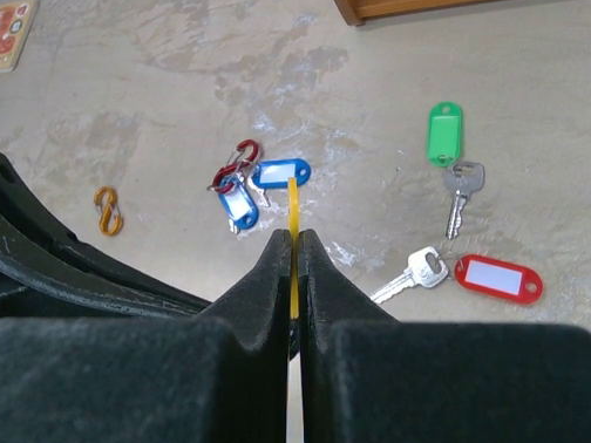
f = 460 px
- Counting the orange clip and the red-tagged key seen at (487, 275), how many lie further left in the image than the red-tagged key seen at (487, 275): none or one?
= one
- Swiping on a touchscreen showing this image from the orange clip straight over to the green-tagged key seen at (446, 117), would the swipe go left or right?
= right
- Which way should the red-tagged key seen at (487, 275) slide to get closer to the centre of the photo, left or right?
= left
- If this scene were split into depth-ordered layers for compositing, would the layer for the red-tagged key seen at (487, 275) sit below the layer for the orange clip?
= no
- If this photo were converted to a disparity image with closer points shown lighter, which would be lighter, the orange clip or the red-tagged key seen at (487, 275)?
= the red-tagged key
